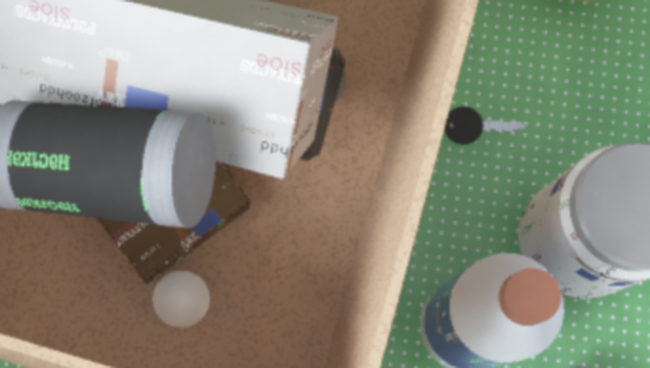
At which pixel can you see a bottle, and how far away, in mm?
(492, 313), 639 mm

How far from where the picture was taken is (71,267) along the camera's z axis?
74.1cm

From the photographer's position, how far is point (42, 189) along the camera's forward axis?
552mm

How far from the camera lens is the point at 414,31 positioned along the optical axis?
2.644 feet

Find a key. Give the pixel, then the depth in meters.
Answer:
(473, 126), 0.794 meters

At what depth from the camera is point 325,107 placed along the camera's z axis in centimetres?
65.2

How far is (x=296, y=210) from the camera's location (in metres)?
0.767

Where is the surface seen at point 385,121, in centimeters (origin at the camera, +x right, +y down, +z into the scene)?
(4.1, -4.3, 78.9)

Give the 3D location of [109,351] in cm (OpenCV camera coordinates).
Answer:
(-14.1, 11.0, 73.1)

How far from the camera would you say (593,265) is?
2.254 ft

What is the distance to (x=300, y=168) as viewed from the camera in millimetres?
774

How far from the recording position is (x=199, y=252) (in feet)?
2.470
